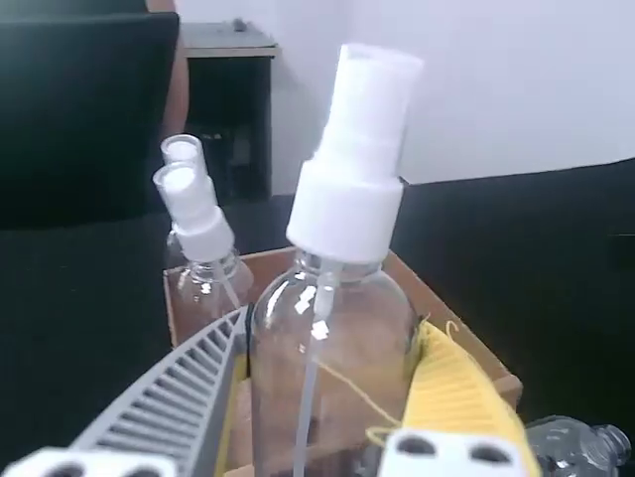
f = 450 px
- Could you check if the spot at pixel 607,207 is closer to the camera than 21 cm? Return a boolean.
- false
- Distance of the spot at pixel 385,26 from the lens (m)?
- around 1.20 m
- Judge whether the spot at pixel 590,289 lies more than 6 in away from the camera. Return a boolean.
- true
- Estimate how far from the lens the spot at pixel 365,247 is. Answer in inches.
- around 4 in
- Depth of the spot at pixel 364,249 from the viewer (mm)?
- around 93 mm
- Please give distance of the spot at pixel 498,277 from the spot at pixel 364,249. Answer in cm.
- around 35 cm
